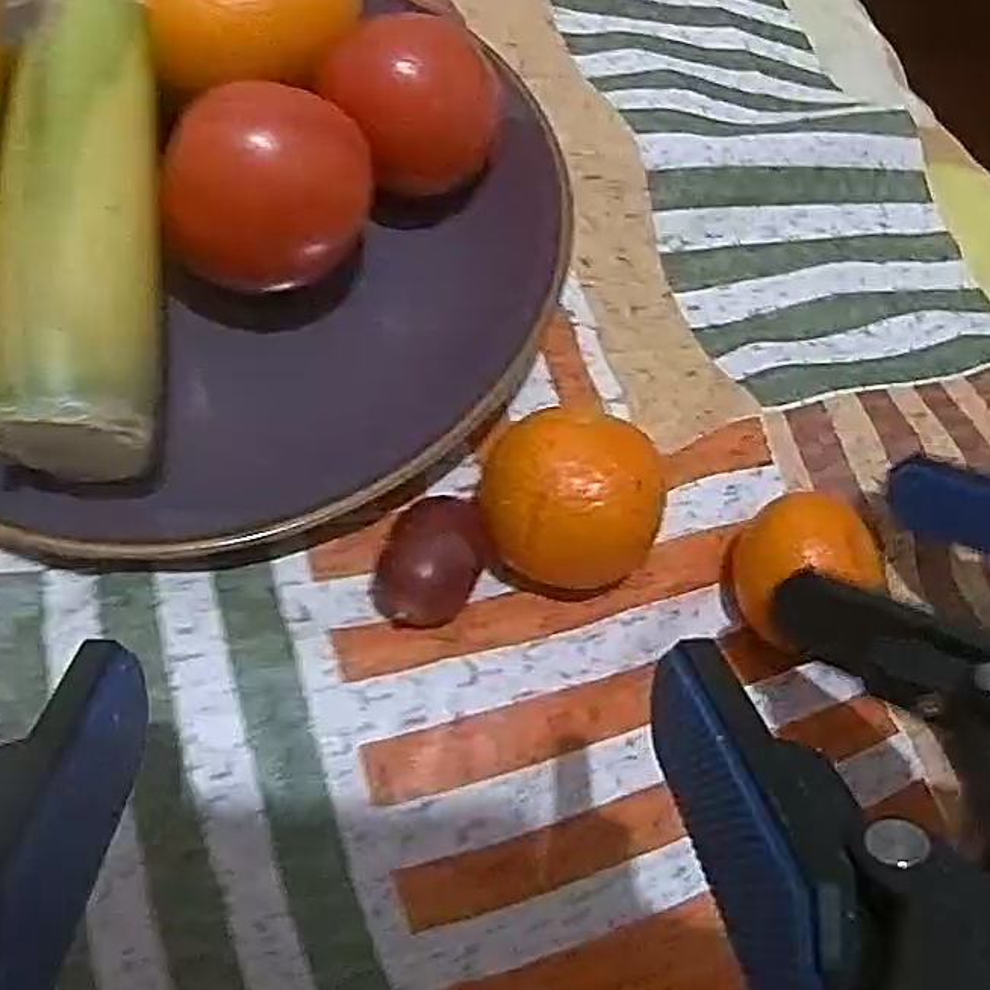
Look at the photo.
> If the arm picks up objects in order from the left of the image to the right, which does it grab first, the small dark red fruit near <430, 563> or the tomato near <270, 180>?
the tomato
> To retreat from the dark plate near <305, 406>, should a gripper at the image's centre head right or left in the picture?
right
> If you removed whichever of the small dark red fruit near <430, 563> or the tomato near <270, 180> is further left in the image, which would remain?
the small dark red fruit
